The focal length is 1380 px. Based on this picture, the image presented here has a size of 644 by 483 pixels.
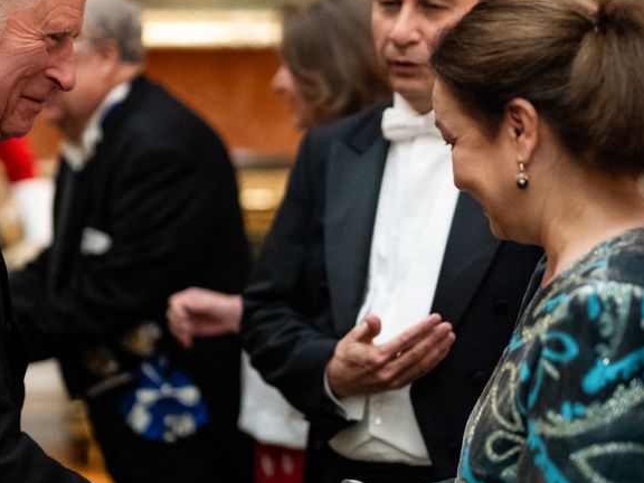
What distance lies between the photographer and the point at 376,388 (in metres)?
2.90

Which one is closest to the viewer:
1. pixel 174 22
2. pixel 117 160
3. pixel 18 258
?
pixel 117 160

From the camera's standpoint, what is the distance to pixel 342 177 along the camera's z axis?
323cm

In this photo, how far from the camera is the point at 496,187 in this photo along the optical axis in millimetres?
2040

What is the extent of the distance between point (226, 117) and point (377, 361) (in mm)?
5759

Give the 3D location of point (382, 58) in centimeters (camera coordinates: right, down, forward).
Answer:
(15, -44, 333)

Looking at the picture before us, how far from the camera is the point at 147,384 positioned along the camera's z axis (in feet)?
13.3

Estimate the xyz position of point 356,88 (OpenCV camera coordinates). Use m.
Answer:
(0.10, -0.46, 4.13)

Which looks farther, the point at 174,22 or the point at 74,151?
the point at 174,22

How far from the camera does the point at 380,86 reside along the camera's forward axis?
4156 mm

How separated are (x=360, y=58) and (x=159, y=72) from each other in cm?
439

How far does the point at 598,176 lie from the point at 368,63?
2.26 metres

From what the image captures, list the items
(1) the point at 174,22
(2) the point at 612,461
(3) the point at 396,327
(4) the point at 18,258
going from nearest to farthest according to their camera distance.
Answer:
(2) the point at 612,461
(3) the point at 396,327
(4) the point at 18,258
(1) the point at 174,22

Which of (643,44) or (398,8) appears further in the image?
(398,8)

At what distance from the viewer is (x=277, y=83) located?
4.44m

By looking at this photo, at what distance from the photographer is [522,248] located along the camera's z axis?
295 centimetres

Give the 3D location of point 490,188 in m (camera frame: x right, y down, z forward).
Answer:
(0.25, -0.08, 2.05)

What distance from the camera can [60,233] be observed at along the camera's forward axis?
14.1 ft

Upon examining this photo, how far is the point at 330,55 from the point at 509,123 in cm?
218

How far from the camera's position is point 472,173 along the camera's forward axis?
2.07 metres

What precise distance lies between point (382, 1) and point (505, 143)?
1426 millimetres

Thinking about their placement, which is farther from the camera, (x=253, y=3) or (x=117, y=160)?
(x=253, y=3)

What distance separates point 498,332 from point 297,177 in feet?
2.43
